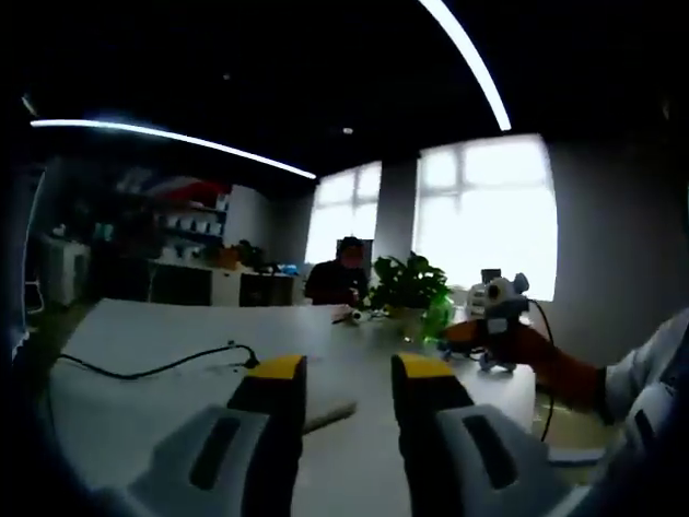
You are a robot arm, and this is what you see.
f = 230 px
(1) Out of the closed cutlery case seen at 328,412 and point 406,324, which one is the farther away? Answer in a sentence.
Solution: Of the closed cutlery case seen at 328,412 and point 406,324, the one farther from the camera is point 406,324.
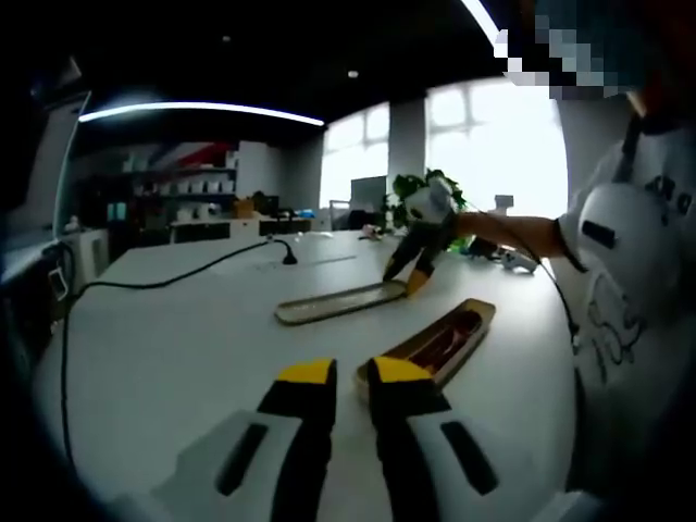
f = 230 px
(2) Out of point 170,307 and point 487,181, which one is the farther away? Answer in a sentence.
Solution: Of point 170,307 and point 487,181, the one farther from the camera is point 487,181.
